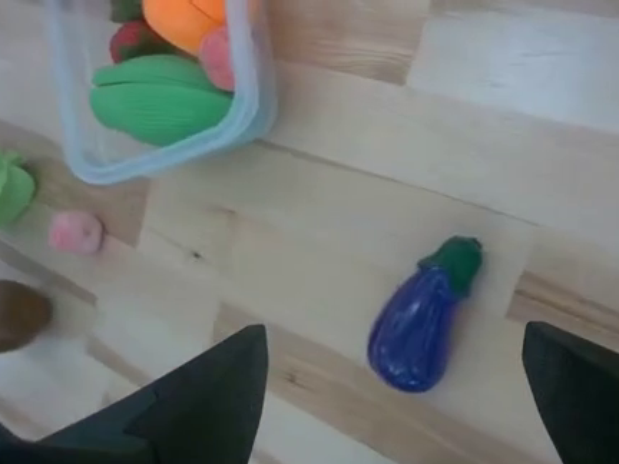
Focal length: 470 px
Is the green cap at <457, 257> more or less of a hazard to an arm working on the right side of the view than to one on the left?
more
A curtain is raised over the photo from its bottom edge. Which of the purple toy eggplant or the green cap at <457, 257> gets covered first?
the purple toy eggplant
